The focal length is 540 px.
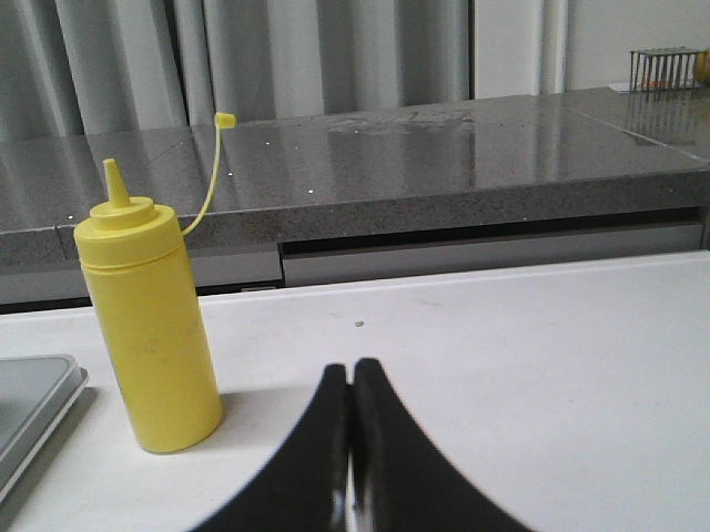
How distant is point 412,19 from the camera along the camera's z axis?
1.095 metres

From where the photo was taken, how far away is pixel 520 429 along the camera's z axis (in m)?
0.377

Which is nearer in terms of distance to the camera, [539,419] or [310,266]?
[539,419]

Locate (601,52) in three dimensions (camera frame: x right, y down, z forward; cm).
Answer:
(50.5, -40.5, 111.3)

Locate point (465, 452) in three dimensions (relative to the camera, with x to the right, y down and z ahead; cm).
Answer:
(7.5, 13.2, 36.3)

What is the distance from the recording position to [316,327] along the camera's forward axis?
20.80 inches

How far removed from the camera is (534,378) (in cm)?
42.6

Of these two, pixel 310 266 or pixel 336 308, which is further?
pixel 310 266

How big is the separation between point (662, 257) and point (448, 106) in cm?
57.2

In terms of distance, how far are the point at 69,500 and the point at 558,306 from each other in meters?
0.427

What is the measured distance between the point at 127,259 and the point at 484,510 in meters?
0.305

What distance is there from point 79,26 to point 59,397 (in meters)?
0.924

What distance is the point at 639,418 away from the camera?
375 millimetres

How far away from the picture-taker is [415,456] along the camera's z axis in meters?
0.077

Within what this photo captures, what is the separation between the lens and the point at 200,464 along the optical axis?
1.232 ft

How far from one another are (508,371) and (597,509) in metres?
0.134

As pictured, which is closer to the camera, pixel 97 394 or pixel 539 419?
pixel 539 419

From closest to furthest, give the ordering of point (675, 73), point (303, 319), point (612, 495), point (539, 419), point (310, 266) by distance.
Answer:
point (612, 495)
point (539, 419)
point (303, 319)
point (310, 266)
point (675, 73)

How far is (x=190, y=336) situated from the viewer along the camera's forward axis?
37.0 centimetres

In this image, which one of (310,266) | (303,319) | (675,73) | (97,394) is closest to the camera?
(97,394)

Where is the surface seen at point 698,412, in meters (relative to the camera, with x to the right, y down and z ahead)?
(0.236, 0.109, 0.374)

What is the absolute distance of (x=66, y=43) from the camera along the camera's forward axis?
108.4cm

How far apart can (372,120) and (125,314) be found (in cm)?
75.0
